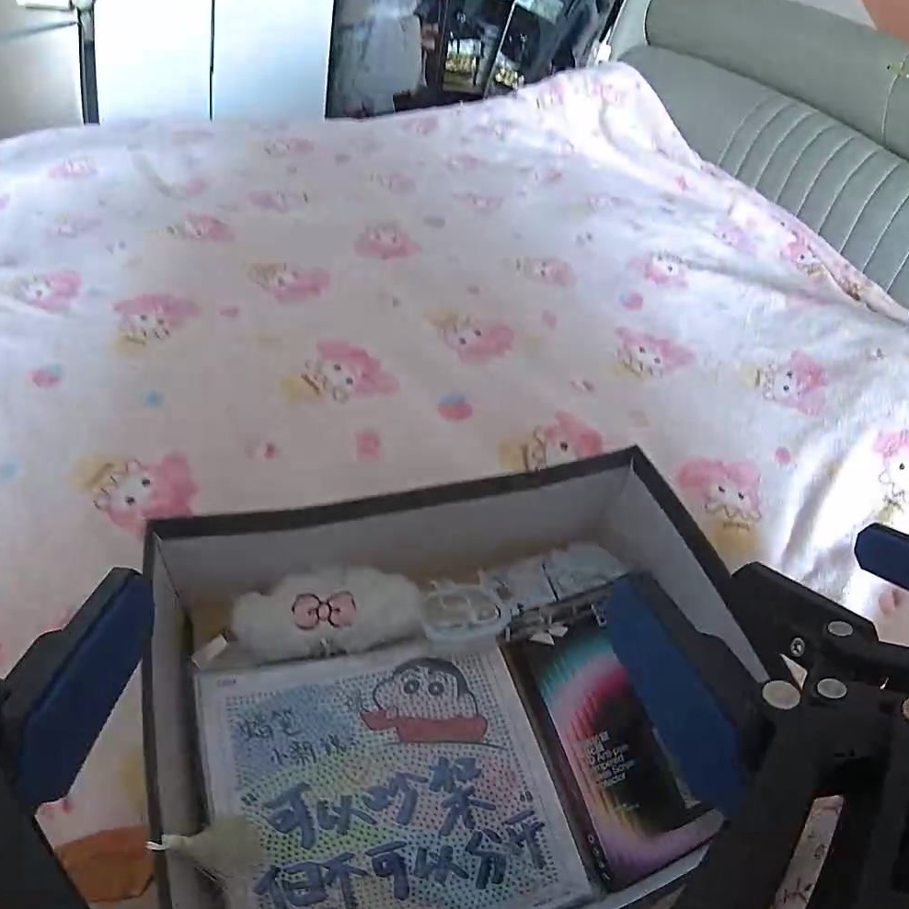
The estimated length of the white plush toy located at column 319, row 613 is 0.111 meters.
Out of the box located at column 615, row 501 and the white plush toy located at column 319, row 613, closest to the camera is the white plush toy.
